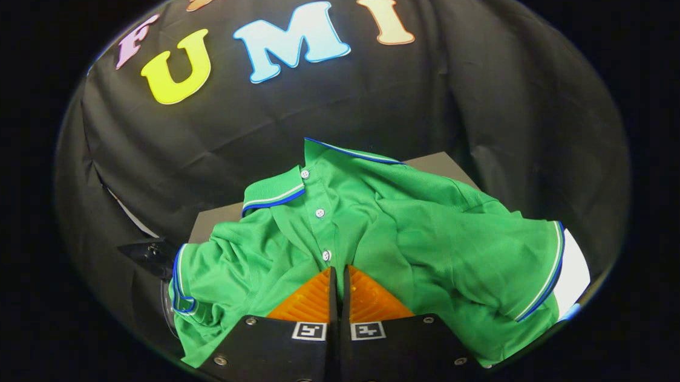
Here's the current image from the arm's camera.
Q1. At what distance from the camera does point (411,84) appear, in cm?
A1. 64.5

Q2. At what distance from the camera does point (454,98) appear, in cm?
A2. 65.2

Q3. At what distance from the camera does point (187,152) appear, in cm?
A3. 60.9

